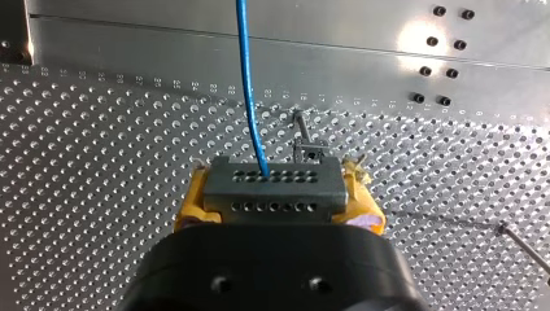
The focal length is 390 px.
the spot at pixel (420, 167) depth value (centimetres): 46
the spot at pixel (406, 69) / the spot at pixel (439, 154) distance (centimetres): 11
the spot at pixel (16, 156) ↔ the spot at pixel (420, 167) distance (centimetres): 47
sensor-to-spot at pixel (406, 69) distance (centimetres): 42
the spot at pixel (213, 20) camera range (centimetres): 40
